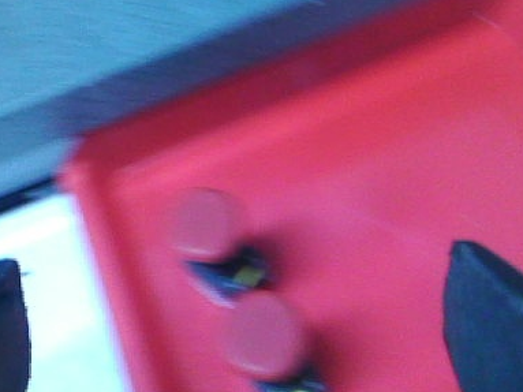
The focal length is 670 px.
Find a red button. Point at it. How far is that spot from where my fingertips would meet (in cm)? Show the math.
Where the fingertips would meet: at (245, 302), depth ~ 11.7 cm
Red button: at (266, 338), depth ~ 28.4 cm
Ahead = object depth - fingertip depth = 28.4 - 11.7 = 16.7 cm
Right of the fingertips ~ 1.3 cm
Down from the fingertips ~ 6.1 cm
Total distance = sqrt(ahead**2 + right**2 + down**2) = sqrt(16.7**2 + 1.3**2 + 6.1**2) = 17.8 cm
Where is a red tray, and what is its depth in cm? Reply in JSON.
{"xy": [467, 114], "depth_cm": 41.9}
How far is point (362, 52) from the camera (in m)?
0.433
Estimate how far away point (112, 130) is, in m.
0.405
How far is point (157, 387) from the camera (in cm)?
33.3
